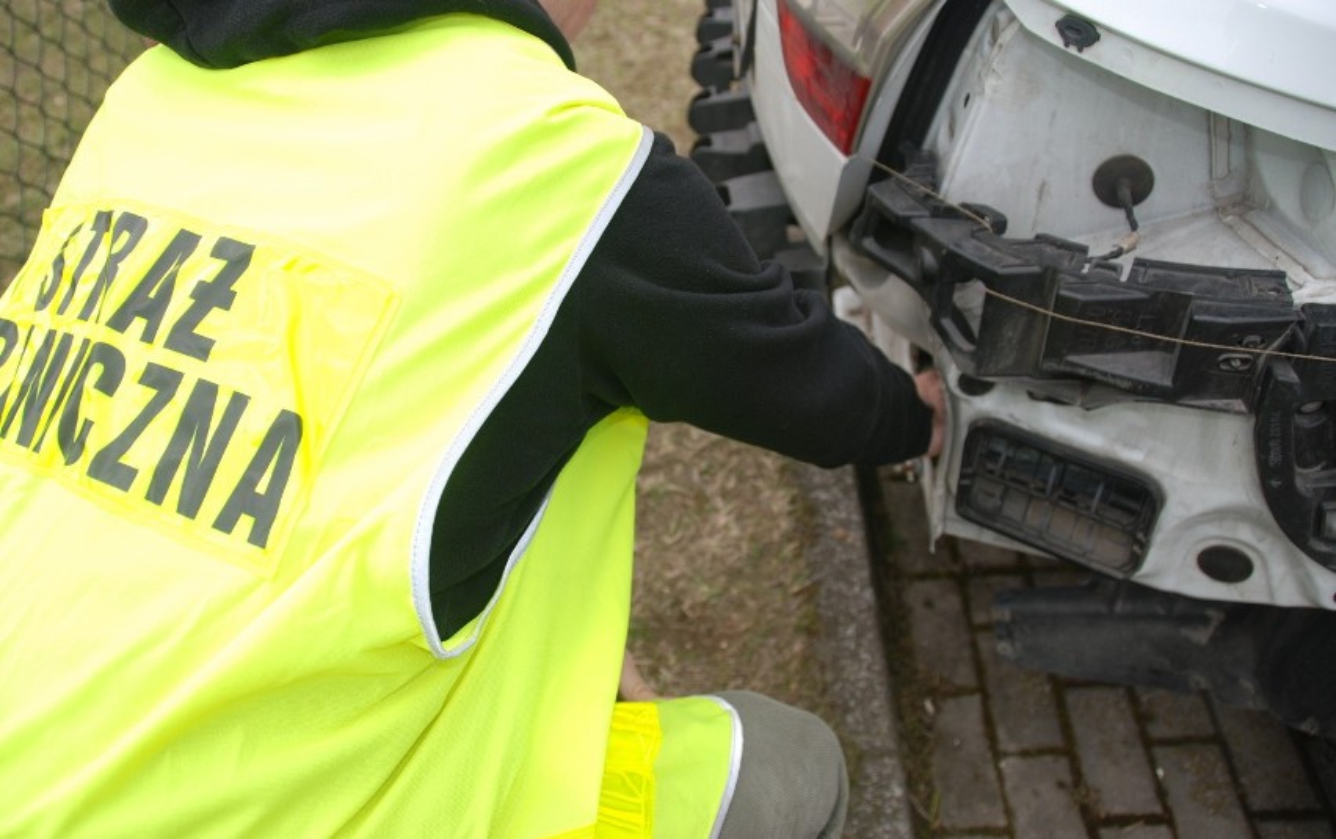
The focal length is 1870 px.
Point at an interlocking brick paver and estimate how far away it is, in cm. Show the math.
Position in the image: (965, 767)
Edge pixels: (954, 698), (976, 828)
Span in the image = sqrt((976 - 954)^2 + (828 - 698)^2) = 132 px
Physical span ≈ 17.6 cm
Depth = focal length * physical span / span in the image = 1870 * 17.6 / 132 = 249.3 cm
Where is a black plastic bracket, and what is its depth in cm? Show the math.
Position in the image: (1074, 303)
Edge pixels: (852, 234), (1259, 356)
Span in the image = sqrt((1259 - 852)^2 + (356 - 234)^2) = 425 px
Physical span ≈ 41.9 cm
Depth = focal length * physical span / span in the image = 1870 * 41.9 / 425 = 184.4 cm
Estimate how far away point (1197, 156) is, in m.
1.906
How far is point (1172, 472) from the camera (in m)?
1.952
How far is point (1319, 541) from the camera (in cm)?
186.5
